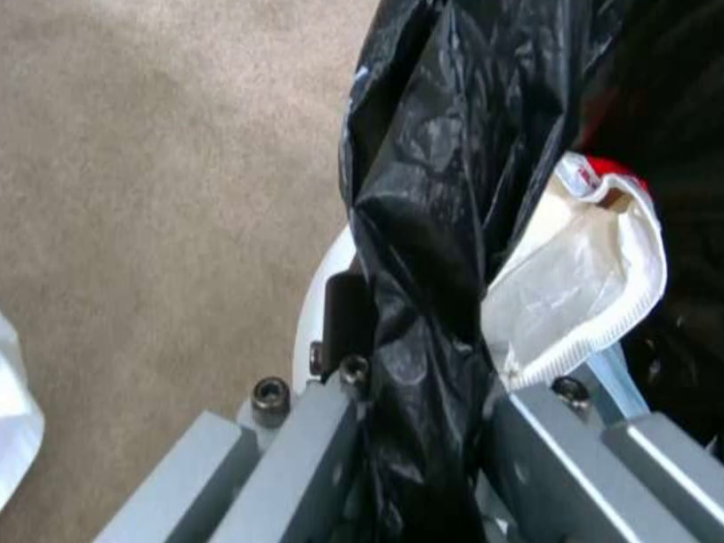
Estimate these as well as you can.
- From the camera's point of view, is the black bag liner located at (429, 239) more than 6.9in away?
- no
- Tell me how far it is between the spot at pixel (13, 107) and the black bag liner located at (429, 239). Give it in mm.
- 697mm
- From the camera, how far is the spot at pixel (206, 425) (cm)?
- 8.2cm
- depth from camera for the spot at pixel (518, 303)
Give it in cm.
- 17.5cm
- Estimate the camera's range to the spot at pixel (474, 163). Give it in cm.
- 9.1cm
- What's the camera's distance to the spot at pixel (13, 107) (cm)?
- 56.5cm
